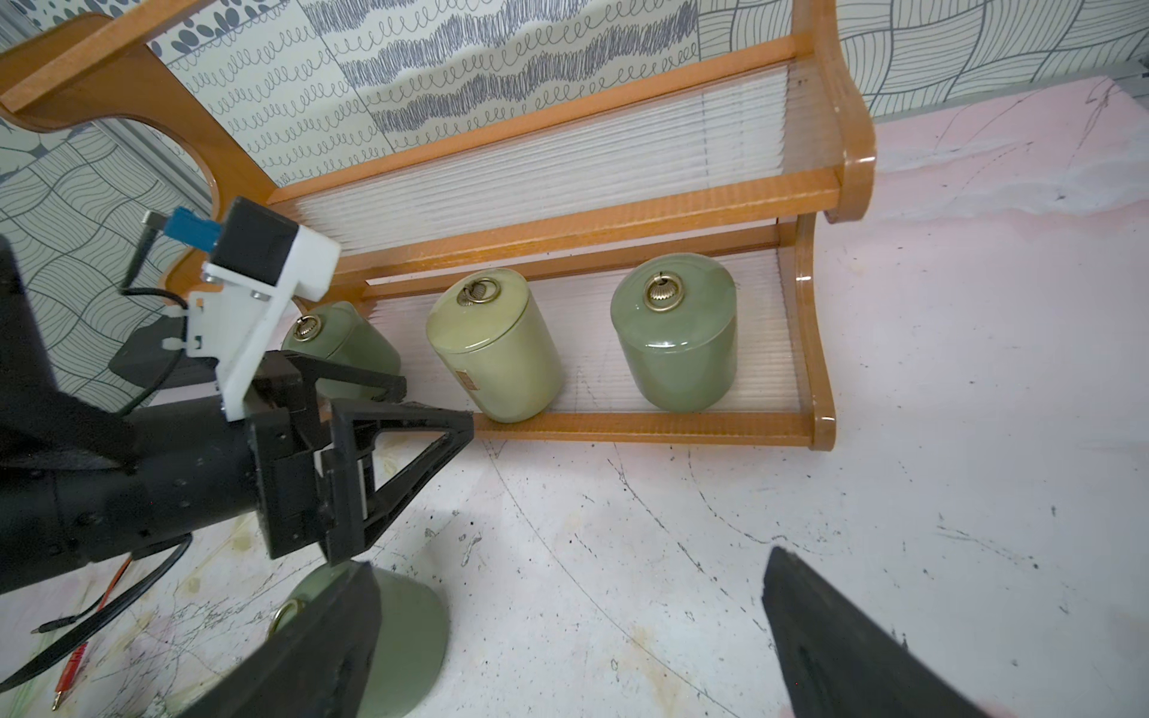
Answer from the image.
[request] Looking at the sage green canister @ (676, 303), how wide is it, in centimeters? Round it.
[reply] That'd be about 7cm.
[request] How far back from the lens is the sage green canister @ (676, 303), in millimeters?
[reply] Looks like 229mm.
